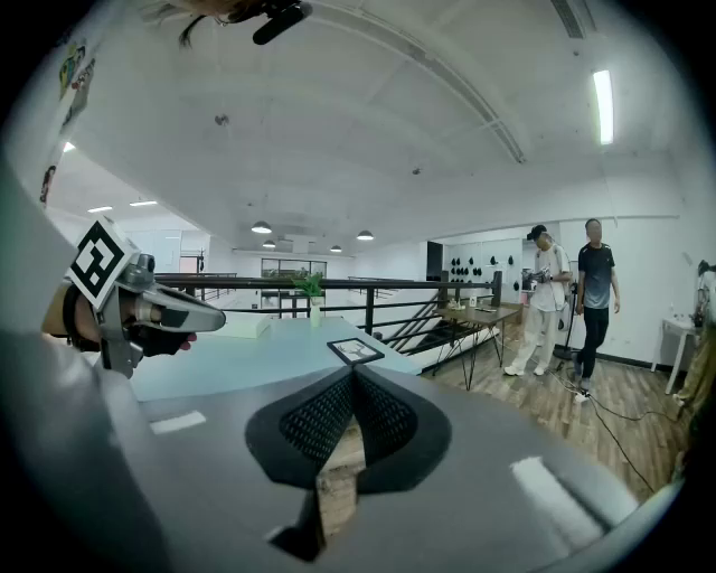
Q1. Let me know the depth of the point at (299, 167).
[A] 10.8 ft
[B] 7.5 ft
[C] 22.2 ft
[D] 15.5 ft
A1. A

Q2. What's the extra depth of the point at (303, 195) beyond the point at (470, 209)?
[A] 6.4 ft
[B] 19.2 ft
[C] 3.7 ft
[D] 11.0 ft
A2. C

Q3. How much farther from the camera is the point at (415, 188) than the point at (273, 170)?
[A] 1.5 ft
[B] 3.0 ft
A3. B

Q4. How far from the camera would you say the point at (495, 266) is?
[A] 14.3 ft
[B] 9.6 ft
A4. A

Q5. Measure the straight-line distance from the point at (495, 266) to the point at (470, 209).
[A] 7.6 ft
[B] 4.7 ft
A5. A

